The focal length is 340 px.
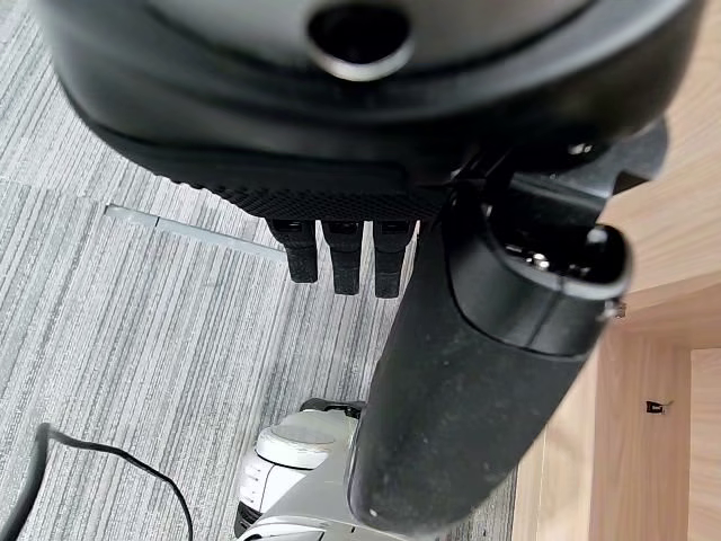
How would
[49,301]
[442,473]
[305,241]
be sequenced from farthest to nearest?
1. [49,301]
2. [305,241]
3. [442,473]

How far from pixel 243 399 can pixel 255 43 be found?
0.653m

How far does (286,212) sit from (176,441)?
641 mm

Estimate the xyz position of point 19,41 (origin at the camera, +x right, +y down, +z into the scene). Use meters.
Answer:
(-0.725, -0.492, 0.674)

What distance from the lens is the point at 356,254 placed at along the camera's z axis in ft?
0.537

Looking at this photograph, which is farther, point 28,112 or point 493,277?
point 28,112

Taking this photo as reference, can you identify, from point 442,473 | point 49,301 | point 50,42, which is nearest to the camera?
point 50,42

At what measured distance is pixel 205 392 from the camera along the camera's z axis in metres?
0.601

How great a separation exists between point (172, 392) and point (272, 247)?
309mm

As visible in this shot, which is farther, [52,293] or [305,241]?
[52,293]

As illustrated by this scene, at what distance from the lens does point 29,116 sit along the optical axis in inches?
25.44

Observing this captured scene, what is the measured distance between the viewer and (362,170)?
5.8cm

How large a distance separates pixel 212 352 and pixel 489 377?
64.8 cm

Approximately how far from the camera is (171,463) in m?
0.571

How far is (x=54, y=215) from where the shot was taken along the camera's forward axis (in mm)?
616

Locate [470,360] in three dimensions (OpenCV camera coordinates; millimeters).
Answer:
(16, 13, 59)

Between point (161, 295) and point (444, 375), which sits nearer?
point (444, 375)

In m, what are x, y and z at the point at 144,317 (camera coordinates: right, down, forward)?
(-0.408, 0.059, 0.607)

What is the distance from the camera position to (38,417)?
544mm

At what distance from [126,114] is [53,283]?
2.459 ft

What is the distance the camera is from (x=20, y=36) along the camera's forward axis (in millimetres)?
676

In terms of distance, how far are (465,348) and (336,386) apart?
0.622 m

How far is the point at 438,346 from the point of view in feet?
0.202
